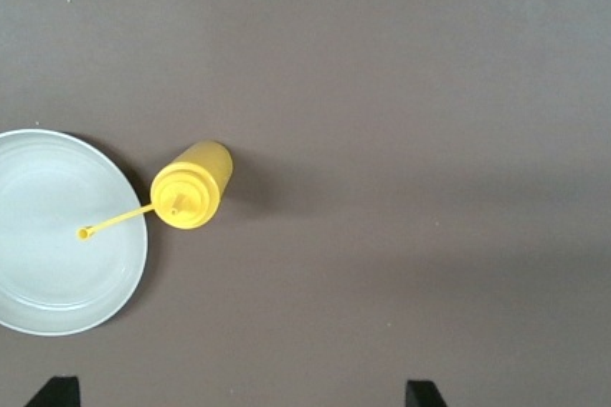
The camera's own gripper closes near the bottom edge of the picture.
In the left-right direction, the plate located at 15,199 is displaced from the claw by 24.0 cm left.
Counting only the direction the gripper points, the plate located at 15,199 is ahead of the jaw tips by 36.4 cm.
